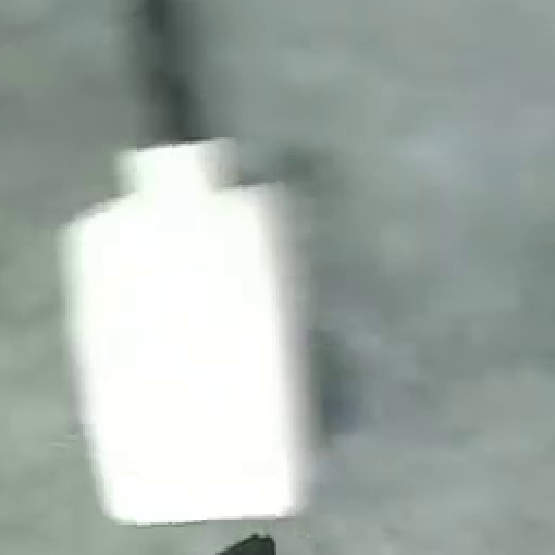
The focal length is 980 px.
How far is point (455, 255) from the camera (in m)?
0.155
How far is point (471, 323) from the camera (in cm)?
15.9
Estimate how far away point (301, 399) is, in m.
0.155
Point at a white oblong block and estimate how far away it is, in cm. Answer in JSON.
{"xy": [190, 342], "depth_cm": 14.1}
